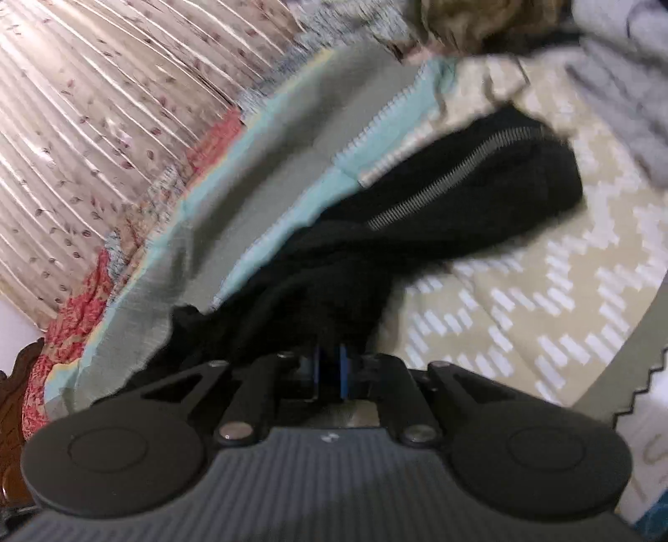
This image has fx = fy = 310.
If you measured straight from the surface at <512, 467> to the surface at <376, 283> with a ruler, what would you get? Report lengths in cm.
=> 12.6
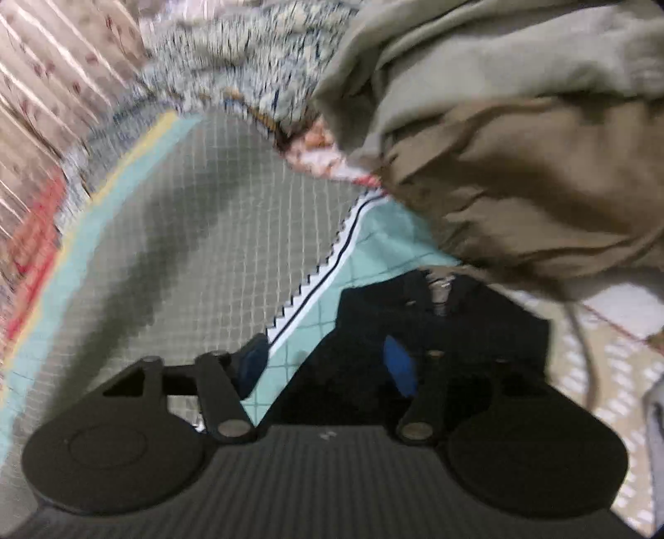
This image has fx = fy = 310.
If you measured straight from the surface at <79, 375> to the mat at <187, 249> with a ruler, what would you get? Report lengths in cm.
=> 16.3
